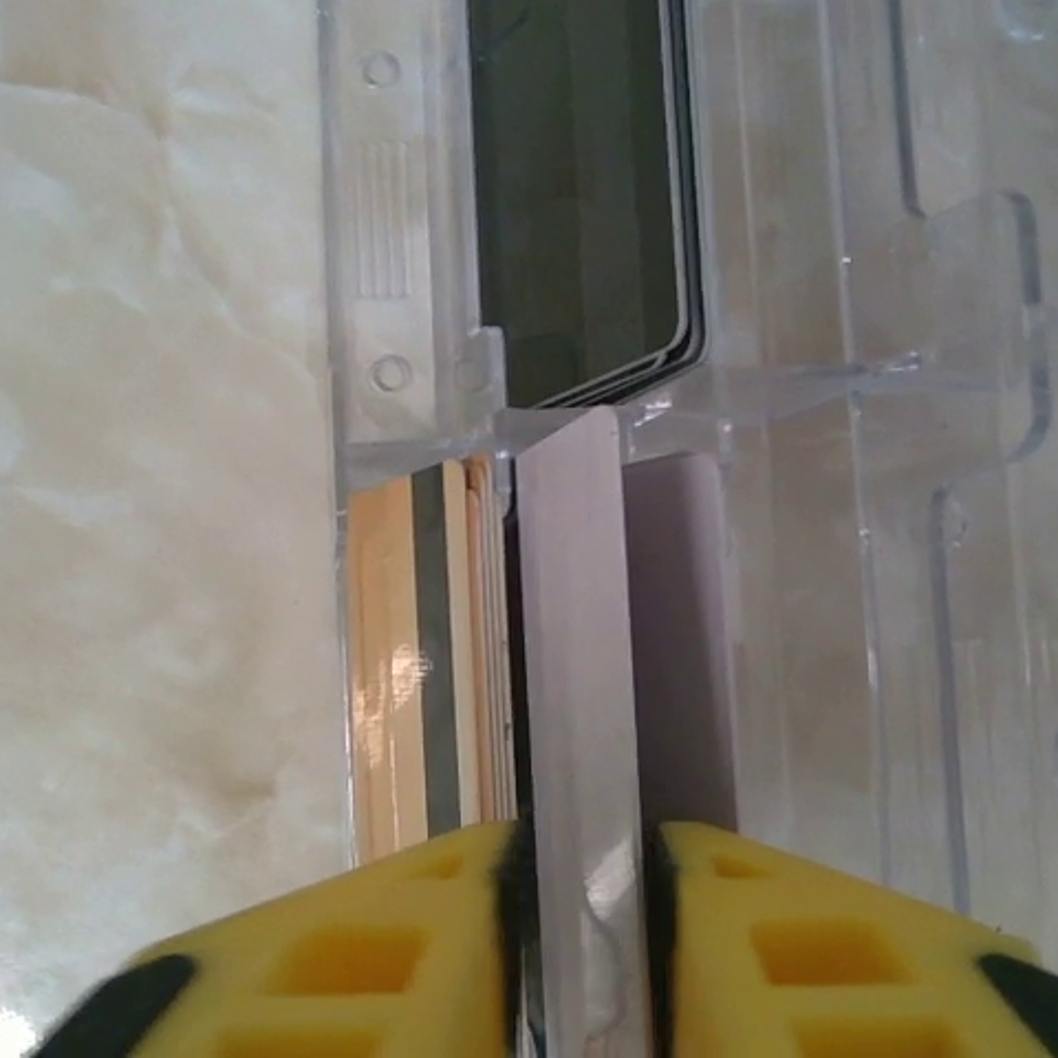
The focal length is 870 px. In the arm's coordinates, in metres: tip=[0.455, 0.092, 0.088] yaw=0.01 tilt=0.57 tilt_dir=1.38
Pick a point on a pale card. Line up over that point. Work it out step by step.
Pale card: at (580, 730)
Going straight down, the gripper lands at: (590, 866)
Gap right in the image: about -0.002 m
Gap up in the image: about 0.016 m
Image right, in the arm's axes = (cos(yaw), sin(yaw)) = (cos(0.01), sin(0.01)) = (1.000, 0.010)
Image up, in the arm's axes = (-sin(yaw), cos(yaw)) = (-0.010, 1.000)
Move = gap right * image right + gap up * image up = -0.002 * (1.000, 0.010) + 0.016 * (-0.010, 1.000) = (-0.002, 0.016) m
New position = tip + move = (0.455, 0.092) + (-0.002, 0.016) = (0.453, 0.108) m
Distance to move = sqrt((-0.002)^2 + 0.016^2) = 0.016 m
Already lined up (within 0.02 m)? 0.016 < 0.02, so yes
